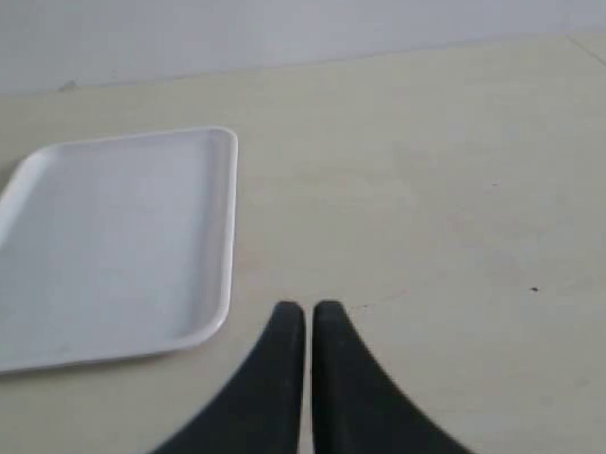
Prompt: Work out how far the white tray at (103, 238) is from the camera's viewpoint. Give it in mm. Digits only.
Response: 432

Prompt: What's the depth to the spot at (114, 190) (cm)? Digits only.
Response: 48.4

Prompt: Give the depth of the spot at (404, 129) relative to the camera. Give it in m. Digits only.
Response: 0.522

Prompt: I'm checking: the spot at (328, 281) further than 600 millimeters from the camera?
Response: no

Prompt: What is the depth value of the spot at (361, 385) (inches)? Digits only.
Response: 3.3

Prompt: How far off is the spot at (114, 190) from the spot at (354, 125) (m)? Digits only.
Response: 0.227

